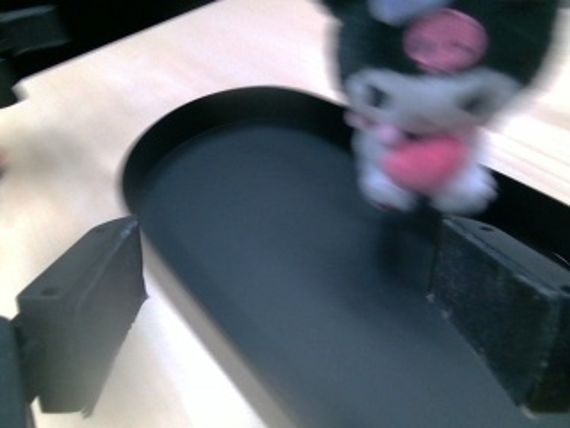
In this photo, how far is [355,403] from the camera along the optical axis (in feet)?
0.537

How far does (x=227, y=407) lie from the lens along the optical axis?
0.166 meters

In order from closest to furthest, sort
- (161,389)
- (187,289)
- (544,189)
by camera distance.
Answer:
(161,389) → (187,289) → (544,189)

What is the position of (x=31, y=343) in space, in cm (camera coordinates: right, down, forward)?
(-4.2, 2.2, 6.1)

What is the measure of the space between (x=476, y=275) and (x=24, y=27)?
31.0cm

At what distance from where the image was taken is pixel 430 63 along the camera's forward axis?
0.452 ft

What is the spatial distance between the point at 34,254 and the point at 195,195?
10.8cm

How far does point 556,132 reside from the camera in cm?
27.8

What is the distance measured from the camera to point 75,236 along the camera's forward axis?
0.793 feet

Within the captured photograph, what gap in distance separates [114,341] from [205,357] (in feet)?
0.366

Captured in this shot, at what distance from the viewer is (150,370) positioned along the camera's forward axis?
179 millimetres

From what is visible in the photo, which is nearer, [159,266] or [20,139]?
[159,266]

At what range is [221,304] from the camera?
201 millimetres

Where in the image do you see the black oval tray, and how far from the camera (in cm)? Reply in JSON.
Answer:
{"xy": [145, 152], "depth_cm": 26.4}

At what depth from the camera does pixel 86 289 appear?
6.5 cm

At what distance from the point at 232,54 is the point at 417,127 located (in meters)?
0.306

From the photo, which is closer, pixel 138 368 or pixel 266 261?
pixel 138 368

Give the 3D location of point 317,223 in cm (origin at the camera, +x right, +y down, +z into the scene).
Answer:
(1.9, 0.6, 23.2)
